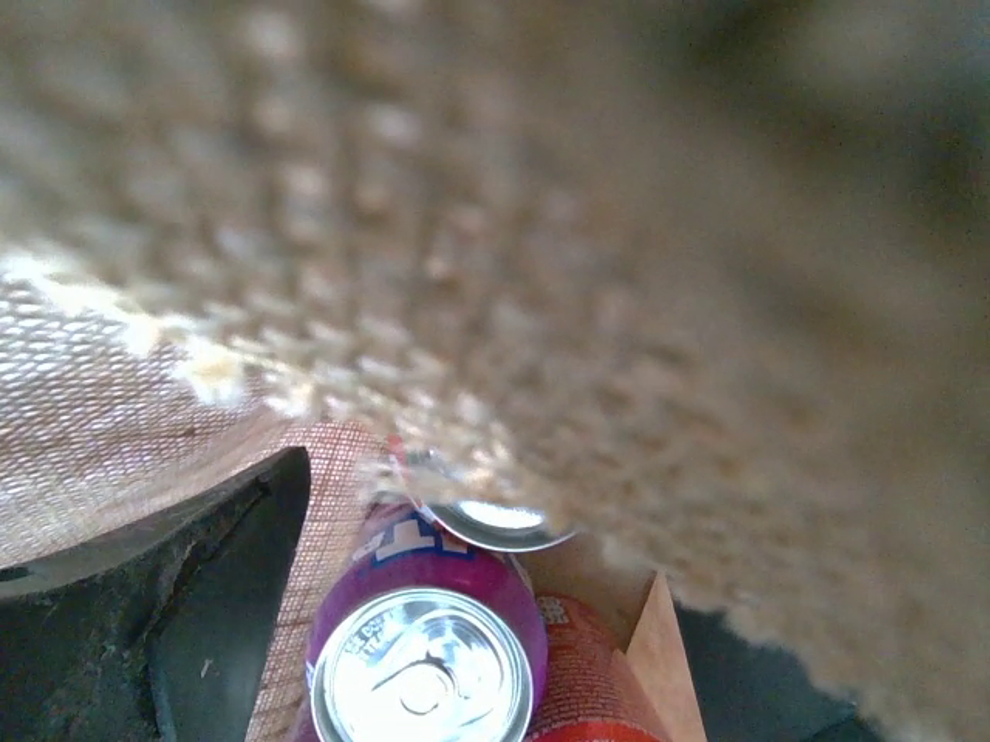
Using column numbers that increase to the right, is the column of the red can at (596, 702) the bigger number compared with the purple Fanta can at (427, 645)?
Yes
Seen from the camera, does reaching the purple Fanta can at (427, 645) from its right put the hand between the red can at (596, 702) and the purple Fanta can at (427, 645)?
Yes
